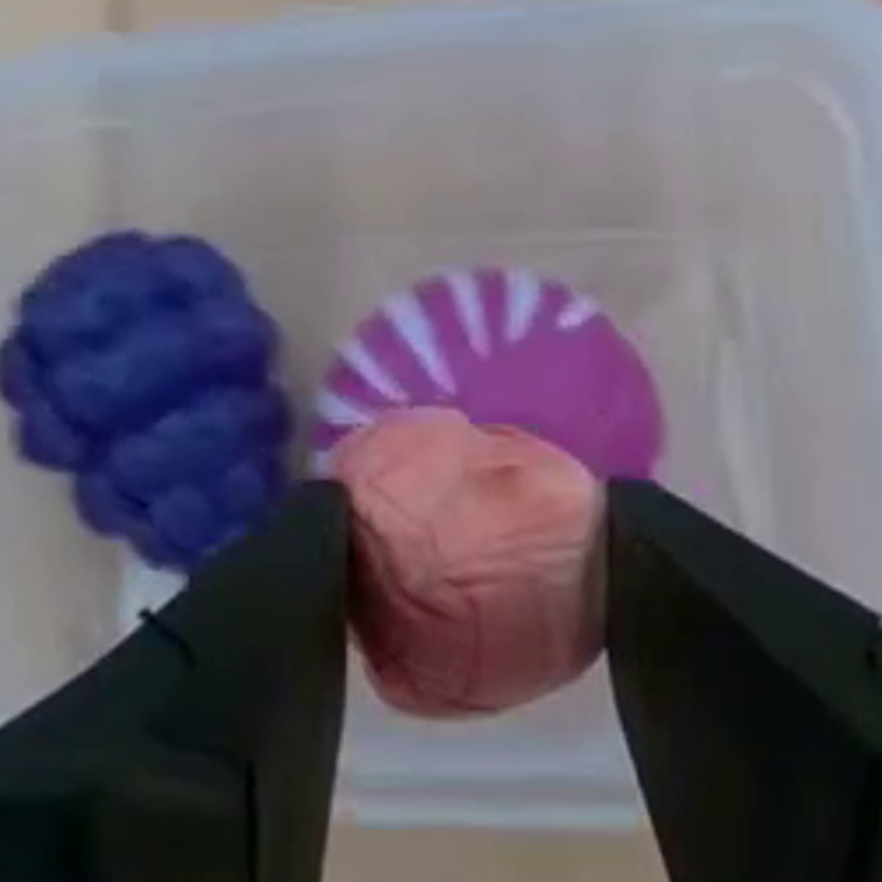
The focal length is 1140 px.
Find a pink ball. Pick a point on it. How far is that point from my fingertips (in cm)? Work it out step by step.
Where the fingertips would meet: at (470, 523), depth ≈ 10.9 cm
Pink ball: at (477, 610), depth ≈ 9.7 cm
Forward = object depth - fingertip depth = 9.7 - 10.9 = -1.2 cm
Right of the fingertips ≈ -0.1 cm
Down from the fingertips ≈ 0.5 cm
Total distance = √(forward² + right² + down²) = √((-1.2)² + (-0.1)² + 0.5²) = 1.3 cm
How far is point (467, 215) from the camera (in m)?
0.227
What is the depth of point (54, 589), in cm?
22.2
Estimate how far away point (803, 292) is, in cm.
20.9
